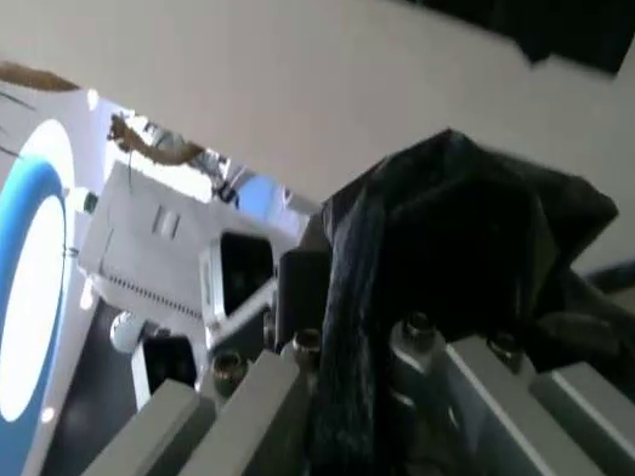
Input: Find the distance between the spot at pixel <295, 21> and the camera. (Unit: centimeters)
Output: around 45.2 centimeters
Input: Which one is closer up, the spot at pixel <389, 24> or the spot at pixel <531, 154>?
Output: the spot at pixel <389, 24>
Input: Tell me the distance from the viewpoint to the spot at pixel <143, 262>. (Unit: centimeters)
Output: around 121.5 centimeters
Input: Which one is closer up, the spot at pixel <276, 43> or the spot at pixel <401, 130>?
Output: the spot at pixel <276, 43>
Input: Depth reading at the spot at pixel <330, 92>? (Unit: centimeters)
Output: around 53.2 centimeters
